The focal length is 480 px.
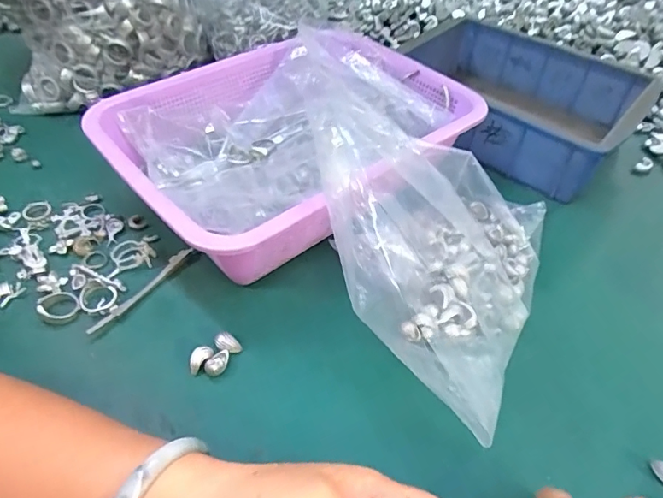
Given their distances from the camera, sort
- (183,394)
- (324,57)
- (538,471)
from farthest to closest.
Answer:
(324,57) > (183,394) > (538,471)

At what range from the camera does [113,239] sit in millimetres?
412

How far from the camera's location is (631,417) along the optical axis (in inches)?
12.55

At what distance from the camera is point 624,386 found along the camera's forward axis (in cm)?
33.4

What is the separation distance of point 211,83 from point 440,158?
0.235 metres

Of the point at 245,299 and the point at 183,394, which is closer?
the point at 183,394

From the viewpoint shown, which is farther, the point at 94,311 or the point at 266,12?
the point at 266,12

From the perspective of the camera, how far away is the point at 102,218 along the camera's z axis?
16.76 inches

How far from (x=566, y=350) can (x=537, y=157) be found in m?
0.194

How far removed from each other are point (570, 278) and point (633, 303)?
52 mm

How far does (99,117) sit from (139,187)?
4.23 inches

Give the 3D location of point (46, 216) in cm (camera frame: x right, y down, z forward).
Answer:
(-24.8, -2.9, 42.3)

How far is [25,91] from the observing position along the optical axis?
1.768ft

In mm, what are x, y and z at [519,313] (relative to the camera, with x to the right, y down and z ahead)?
(141, 48, 359)

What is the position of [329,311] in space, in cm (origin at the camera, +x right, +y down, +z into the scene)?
(-0.2, 4.8, 37.1)

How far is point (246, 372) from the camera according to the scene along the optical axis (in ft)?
1.098

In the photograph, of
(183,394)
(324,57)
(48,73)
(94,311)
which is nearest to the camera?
(183,394)

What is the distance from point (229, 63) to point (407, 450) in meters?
0.390

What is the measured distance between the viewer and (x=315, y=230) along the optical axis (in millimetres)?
374

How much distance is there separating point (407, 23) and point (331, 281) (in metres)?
0.476

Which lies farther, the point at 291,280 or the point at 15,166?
the point at 15,166

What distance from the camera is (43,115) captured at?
53.7 cm

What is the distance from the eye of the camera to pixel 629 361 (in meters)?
0.348
